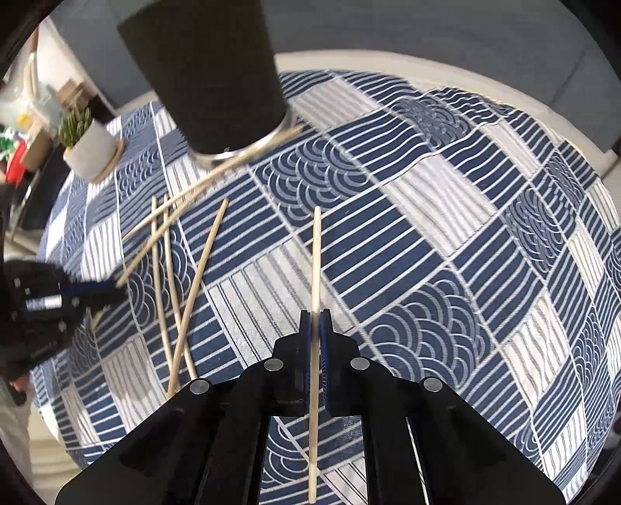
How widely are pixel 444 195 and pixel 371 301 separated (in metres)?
0.10

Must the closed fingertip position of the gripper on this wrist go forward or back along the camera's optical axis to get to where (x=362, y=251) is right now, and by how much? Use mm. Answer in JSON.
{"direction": "forward", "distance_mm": 24}

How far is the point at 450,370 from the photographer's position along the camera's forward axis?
11.9 cm

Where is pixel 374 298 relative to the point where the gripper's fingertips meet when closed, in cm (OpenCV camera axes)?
(3.9, -1.2, 1.3)

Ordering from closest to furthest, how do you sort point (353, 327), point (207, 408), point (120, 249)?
point (207, 408)
point (353, 327)
point (120, 249)

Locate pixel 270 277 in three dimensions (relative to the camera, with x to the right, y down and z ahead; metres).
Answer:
(-0.025, 0.012, 0.154)

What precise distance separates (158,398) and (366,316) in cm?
16.6

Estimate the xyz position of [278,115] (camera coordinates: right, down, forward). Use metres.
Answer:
(-0.027, -0.126, 0.183)

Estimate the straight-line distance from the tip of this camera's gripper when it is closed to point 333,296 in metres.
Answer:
0.03

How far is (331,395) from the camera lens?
0.07 metres

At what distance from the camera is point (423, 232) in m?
0.15

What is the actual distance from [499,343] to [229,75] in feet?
0.85

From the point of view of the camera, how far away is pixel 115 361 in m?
0.14

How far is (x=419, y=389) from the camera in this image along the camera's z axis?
0.06 m

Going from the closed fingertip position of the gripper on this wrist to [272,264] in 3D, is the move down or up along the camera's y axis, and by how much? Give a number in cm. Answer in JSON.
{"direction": "up", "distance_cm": 3.3}

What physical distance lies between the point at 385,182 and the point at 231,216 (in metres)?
0.12

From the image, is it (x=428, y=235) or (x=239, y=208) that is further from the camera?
(x=239, y=208)

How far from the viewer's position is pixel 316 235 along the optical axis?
0.514 ft

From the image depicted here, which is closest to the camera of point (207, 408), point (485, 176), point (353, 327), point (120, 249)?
point (207, 408)

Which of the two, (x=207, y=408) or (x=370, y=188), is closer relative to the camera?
(x=207, y=408)

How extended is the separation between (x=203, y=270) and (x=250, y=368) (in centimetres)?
10.7

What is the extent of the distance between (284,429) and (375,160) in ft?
0.67

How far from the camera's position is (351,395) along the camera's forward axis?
0.07m

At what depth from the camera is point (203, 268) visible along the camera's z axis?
0.532ft

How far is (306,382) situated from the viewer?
72 mm

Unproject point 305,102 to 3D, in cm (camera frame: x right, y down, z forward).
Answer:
(-0.4, -16.4, 21.3)

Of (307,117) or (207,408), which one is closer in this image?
(207,408)
